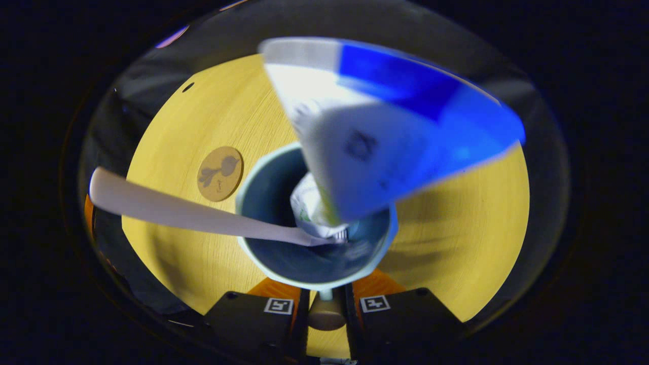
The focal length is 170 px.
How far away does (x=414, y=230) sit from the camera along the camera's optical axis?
0.495 feet

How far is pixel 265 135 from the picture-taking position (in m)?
0.190

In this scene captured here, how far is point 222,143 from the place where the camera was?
7.70 inches

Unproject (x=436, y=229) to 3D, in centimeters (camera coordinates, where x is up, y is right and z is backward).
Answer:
(-5.6, 12.7, -14.8)

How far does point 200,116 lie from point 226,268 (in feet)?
1.013

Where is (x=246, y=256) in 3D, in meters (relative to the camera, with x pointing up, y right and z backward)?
(-0.094, -0.094, -0.161)

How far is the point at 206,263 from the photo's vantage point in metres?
0.161

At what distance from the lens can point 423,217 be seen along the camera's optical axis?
0.153 metres

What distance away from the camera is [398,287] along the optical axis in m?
0.071

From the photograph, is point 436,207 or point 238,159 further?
point 238,159

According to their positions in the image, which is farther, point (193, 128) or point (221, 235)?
point (193, 128)

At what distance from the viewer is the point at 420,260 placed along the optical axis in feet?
0.471

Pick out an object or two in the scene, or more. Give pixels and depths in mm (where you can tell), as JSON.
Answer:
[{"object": "pale toothbrush", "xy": [177, 210]}, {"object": "pale blue cup", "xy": [263, 253]}, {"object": "round brown coaster", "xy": [220, 173], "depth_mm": 184}, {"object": "yellow desktop", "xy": [456, 239], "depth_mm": 142}]

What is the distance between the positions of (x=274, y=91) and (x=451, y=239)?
0.342 m

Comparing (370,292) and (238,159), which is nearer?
(370,292)

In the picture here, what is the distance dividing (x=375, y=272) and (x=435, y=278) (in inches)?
4.92

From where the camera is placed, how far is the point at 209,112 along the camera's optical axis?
217mm
